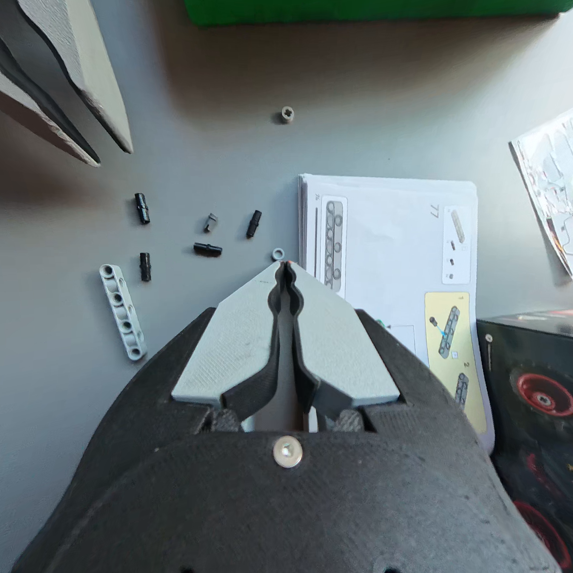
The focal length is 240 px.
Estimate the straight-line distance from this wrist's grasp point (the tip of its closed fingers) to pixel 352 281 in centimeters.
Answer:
4.4

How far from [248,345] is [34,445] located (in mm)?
158

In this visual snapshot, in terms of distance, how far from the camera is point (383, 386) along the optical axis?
6.7cm

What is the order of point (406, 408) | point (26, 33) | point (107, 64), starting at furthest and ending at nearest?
point (26, 33), point (107, 64), point (406, 408)

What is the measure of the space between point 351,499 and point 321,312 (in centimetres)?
5.8

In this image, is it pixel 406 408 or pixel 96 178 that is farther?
pixel 96 178

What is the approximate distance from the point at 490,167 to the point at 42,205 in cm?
28.7

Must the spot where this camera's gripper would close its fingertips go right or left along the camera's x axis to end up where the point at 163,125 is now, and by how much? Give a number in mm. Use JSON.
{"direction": "left", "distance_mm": 71}

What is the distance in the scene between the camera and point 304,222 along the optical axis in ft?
0.487

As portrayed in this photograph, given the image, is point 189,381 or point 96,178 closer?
point 189,381

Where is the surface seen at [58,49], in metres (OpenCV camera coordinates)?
(-0.079, -0.081, 0.083)

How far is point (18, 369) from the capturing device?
13.4 cm

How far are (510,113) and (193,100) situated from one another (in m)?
0.219

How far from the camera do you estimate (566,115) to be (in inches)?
7.07

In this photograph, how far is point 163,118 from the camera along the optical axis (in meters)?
0.140

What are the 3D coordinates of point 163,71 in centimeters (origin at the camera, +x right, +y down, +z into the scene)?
(-7.1, -12.4, 13.9)

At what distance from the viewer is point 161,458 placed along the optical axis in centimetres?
4.8

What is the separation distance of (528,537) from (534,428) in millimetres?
145

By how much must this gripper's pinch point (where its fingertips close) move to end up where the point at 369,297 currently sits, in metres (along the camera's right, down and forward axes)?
(0.054, 0.021, 0.004)

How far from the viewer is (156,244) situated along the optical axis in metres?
0.143

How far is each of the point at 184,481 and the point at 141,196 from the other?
14.1cm

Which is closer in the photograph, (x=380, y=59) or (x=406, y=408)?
(x=406, y=408)

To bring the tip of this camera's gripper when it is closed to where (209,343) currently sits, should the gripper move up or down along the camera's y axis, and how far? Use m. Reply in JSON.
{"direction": "down", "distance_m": 0.033}

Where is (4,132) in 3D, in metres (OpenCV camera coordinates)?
(-0.151, -0.083, 0.129)

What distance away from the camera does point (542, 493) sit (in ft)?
0.449

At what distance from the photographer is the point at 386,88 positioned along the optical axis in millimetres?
159

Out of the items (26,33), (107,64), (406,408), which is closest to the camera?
(406,408)
